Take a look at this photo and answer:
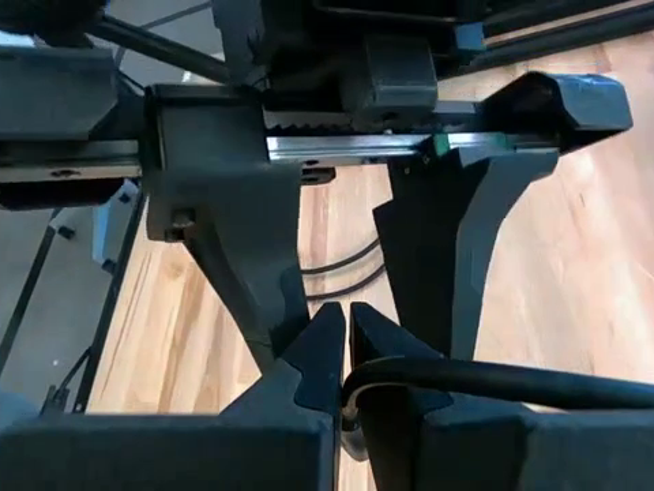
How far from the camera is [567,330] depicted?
36.2 centimetres

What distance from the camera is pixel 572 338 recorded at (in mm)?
358

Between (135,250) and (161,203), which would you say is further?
(135,250)

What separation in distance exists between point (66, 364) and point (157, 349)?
55.96 inches

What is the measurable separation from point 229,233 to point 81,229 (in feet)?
7.194

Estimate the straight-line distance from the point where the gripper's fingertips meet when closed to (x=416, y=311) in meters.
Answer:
0.035

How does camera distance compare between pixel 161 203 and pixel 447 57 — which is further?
pixel 447 57

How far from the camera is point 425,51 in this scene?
0.106m

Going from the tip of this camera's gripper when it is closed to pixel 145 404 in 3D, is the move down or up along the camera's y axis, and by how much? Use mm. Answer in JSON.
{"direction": "down", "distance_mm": 147}

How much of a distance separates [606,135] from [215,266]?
119 millimetres

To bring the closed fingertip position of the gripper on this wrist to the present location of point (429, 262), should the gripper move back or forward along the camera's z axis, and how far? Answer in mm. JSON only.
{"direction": "forward", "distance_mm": 23}

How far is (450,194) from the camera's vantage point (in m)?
0.125

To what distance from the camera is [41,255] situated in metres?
1.977

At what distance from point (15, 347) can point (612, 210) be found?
6.850 feet

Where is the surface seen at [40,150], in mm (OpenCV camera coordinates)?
(-56, -19, 84)

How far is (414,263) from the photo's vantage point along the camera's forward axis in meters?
0.139

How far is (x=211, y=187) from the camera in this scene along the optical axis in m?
0.087

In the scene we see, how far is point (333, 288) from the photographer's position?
44.9cm

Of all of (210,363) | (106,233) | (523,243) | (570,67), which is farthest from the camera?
(106,233)

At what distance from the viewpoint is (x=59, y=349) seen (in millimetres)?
1658

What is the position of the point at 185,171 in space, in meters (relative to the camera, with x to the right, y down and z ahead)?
(-0.027, -0.014, 0.084)

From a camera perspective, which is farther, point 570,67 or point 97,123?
point 570,67

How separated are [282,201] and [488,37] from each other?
542 millimetres

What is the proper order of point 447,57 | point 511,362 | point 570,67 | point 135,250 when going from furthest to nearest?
point 135,250 > point 570,67 > point 511,362 > point 447,57

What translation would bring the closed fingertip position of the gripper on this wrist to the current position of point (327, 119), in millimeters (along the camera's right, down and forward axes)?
(-6, -50, 2)

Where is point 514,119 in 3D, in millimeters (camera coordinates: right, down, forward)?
(58, -39, 139)
